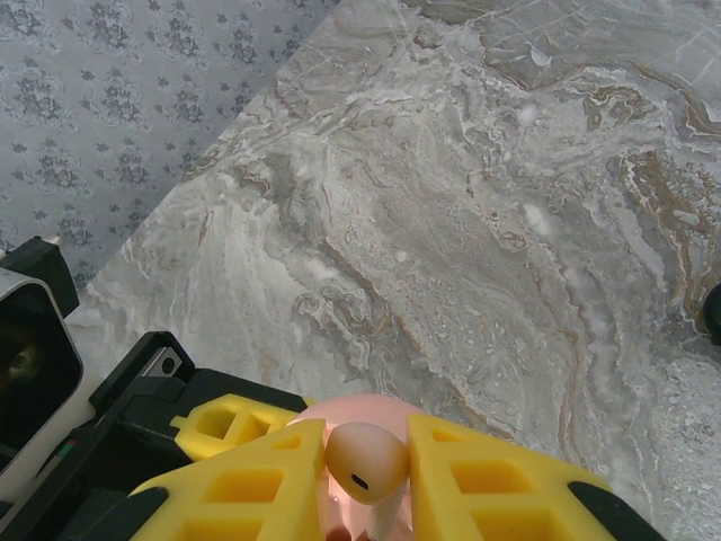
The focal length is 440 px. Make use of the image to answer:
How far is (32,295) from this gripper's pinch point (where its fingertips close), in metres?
0.081

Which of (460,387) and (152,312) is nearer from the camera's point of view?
(460,387)

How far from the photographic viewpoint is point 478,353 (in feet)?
1.051

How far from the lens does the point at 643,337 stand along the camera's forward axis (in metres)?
0.280

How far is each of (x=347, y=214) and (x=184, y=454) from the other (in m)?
0.329

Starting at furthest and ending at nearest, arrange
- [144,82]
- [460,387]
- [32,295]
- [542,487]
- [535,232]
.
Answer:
[144,82]
[535,232]
[460,387]
[32,295]
[542,487]

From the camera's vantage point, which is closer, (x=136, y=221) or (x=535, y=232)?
(x=535, y=232)

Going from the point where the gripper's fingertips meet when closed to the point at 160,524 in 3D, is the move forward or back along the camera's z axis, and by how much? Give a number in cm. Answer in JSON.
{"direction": "back", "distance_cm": 3.7}

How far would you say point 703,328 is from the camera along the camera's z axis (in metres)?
0.268

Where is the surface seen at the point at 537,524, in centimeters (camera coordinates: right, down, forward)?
(2.4, 3.4, 5.9)

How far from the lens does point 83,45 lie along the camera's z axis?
1.650ft

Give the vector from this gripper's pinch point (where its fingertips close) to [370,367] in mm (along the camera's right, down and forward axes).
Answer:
(5, 42, 259)

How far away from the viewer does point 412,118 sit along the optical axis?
455 mm

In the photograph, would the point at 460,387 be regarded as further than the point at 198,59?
No

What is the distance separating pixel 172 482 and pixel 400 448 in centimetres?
4.2

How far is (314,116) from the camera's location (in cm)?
52.9

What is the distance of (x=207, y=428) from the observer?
5.19 inches

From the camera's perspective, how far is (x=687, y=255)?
289mm

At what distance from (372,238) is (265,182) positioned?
0.178m

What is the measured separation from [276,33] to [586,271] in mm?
561

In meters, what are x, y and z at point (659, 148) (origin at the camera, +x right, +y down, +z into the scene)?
(0.225, -0.093, 0.329)

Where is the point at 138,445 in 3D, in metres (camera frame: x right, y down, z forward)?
(-0.070, 0.055, 0.137)

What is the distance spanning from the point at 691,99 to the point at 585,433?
26.8cm

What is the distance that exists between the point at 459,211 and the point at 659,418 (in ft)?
0.681

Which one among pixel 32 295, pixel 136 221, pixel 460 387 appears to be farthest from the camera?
pixel 136 221

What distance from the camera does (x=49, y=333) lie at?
0.106 metres

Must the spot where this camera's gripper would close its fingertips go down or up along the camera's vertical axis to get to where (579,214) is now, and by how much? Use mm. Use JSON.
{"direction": "up", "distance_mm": 78}
